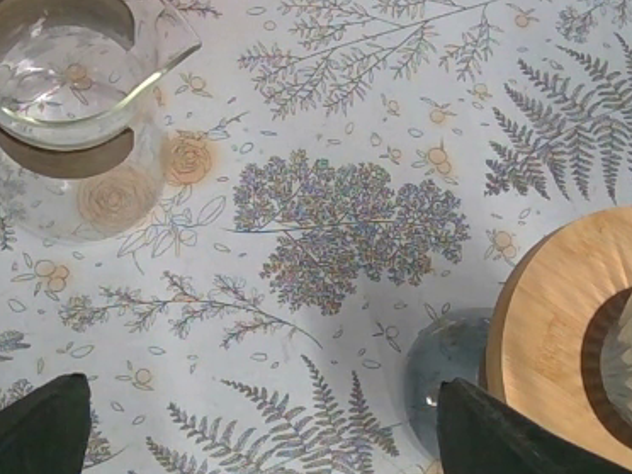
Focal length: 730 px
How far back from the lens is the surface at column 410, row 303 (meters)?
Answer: 0.396 meters
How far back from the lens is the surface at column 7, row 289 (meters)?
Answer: 0.347 meters
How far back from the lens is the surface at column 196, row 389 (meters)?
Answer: 0.357 meters
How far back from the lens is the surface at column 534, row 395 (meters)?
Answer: 0.245 meters
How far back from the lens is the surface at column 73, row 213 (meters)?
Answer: 0.350 meters
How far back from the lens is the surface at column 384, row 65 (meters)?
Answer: 0.429 meters
